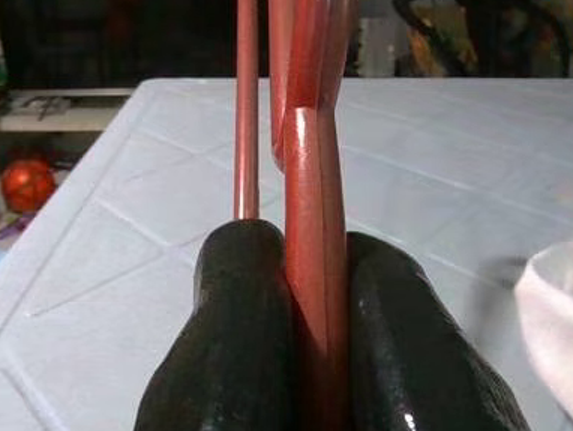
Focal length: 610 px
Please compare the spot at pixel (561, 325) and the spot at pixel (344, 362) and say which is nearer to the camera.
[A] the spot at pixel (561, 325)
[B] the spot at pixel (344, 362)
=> [B]
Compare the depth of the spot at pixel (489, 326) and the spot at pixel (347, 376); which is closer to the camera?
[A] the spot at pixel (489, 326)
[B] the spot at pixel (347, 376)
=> [B]
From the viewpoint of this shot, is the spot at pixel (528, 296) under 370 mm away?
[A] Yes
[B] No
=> [A]
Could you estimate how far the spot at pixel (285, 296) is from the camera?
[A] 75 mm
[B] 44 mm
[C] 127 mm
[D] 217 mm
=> [A]
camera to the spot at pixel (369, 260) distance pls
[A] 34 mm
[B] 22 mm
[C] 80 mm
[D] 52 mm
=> [C]
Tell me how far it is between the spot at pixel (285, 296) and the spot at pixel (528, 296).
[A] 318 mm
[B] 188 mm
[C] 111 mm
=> [B]
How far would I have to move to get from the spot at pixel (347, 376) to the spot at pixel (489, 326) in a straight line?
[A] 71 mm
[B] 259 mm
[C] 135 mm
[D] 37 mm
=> [B]
